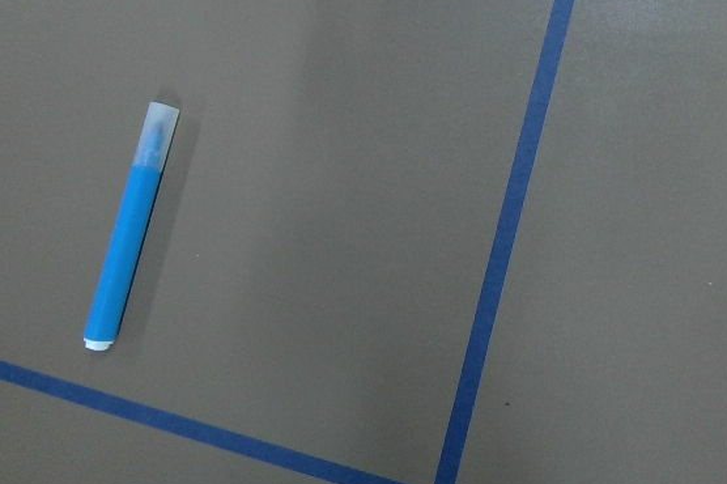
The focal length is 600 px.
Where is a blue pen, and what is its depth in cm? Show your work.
Position in the image: (161, 118)
Opposite edges: (96, 349), (164, 105)
Apparent span = √((164 − 96)² + (349 − 105)²) = 253 px
Real span ≈ 13.2 cm
Depth = focal length × real span ÷ apparent span = 600 × 13.2 ÷ 253 = 31.3 cm
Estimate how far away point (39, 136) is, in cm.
33.6
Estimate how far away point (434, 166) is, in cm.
31.1
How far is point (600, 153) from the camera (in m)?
0.303
